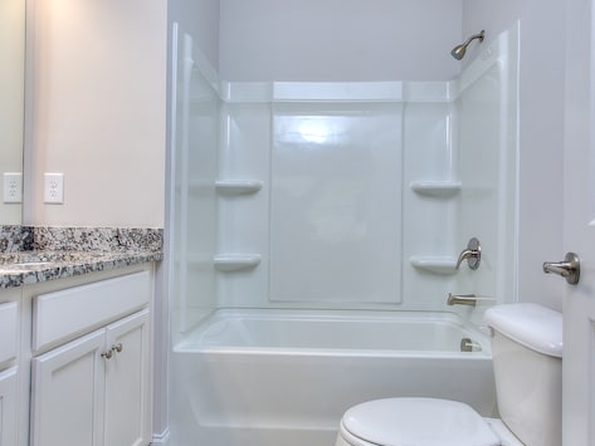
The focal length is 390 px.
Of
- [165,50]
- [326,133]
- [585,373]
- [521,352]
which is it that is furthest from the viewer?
[326,133]

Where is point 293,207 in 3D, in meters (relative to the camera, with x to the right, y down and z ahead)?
(-0.02, -0.09, 2.29)

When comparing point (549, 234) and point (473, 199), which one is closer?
point (549, 234)

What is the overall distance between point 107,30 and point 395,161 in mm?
1545

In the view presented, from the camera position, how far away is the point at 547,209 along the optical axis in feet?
4.27

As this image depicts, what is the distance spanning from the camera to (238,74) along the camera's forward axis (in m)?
2.35

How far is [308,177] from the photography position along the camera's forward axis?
2.30 m

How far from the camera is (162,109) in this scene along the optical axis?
153cm

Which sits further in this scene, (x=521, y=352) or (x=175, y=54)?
(x=175, y=54)

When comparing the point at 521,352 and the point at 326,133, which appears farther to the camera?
the point at 326,133

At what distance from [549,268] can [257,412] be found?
49.0 inches

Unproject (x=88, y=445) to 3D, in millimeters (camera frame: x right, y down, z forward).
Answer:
(-586, 628, 1088)

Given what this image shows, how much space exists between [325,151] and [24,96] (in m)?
1.44

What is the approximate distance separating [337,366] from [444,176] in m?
1.31

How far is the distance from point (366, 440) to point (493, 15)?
188 cm

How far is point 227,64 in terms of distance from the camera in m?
2.36

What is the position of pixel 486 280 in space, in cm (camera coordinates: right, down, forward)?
(87, 27, 174)

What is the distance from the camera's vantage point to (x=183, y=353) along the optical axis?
1.58 metres

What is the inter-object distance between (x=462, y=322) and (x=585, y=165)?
1.50 metres

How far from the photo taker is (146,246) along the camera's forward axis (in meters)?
1.51

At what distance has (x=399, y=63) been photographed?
2.30 meters

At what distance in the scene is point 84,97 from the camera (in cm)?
157

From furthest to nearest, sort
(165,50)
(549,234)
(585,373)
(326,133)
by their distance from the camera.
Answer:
(326,133) > (165,50) > (549,234) > (585,373)
